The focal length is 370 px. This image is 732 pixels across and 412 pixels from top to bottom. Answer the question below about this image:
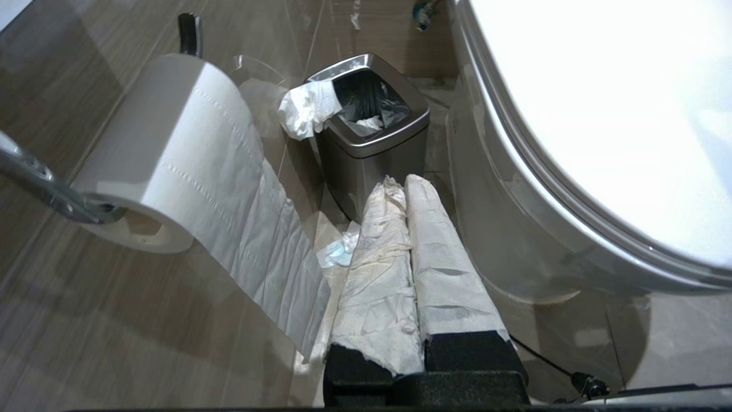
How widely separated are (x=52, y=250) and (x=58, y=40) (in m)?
0.122

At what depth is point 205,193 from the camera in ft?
0.611

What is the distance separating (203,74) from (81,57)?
0.094 meters

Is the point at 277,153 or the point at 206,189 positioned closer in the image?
the point at 206,189

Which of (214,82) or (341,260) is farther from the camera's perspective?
(341,260)

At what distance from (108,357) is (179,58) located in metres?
0.214

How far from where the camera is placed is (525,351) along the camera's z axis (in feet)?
2.167

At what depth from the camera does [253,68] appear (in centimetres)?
47.1

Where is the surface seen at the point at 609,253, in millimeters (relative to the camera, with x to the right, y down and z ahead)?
(232, 37, 350)

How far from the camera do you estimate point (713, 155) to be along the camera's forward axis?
35.7 cm

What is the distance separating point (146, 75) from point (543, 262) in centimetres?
49.2

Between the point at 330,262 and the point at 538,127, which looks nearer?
the point at 538,127

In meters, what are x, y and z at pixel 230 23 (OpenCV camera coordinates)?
(-0.150, -0.211, 0.404)

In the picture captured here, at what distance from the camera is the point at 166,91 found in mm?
185

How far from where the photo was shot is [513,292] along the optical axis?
697 mm

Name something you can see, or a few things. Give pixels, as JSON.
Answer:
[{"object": "bin", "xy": [369, 123]}]

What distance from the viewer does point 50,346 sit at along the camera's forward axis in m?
0.217

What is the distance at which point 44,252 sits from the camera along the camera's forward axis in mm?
210
